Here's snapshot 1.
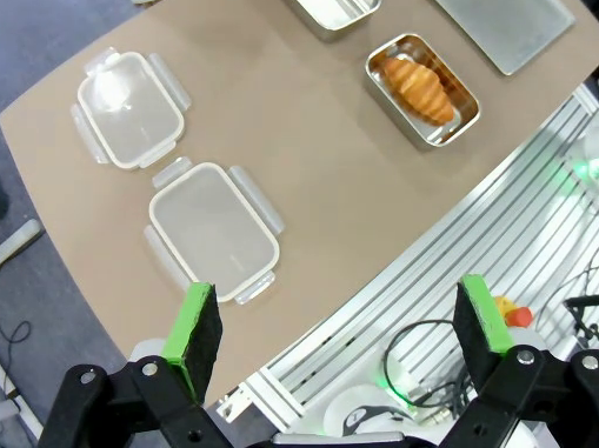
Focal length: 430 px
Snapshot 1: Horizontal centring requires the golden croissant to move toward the left.
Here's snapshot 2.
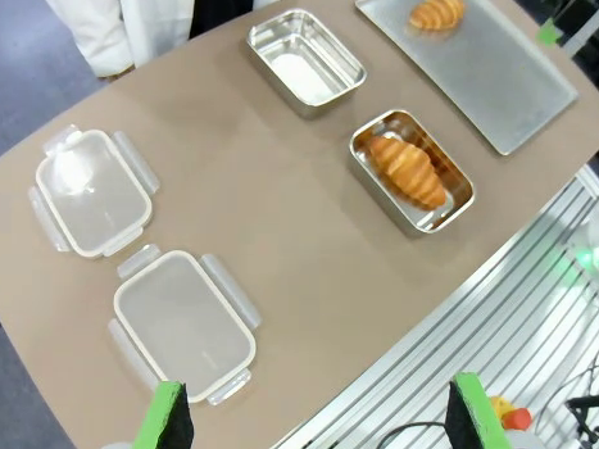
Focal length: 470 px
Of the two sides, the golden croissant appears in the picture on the right.
